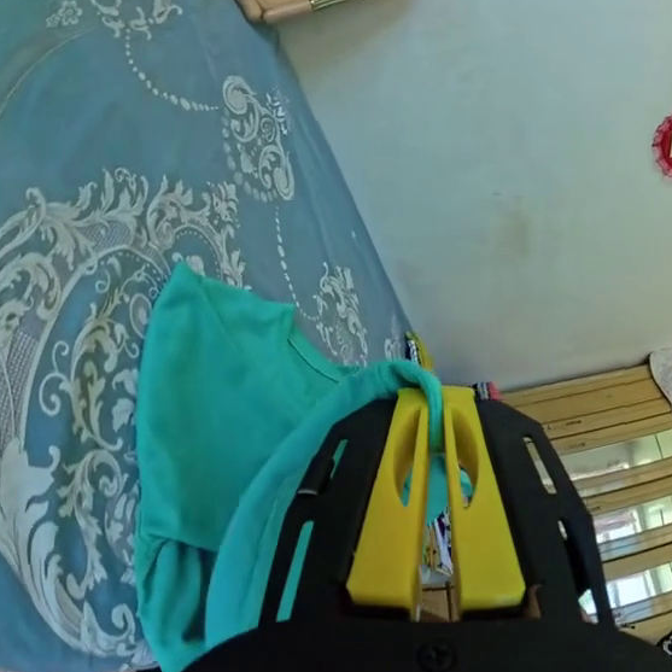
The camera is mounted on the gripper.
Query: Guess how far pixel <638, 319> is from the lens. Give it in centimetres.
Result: 152.5 cm.
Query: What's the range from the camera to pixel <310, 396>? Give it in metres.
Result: 0.600 m.
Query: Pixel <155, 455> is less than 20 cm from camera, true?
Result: No.
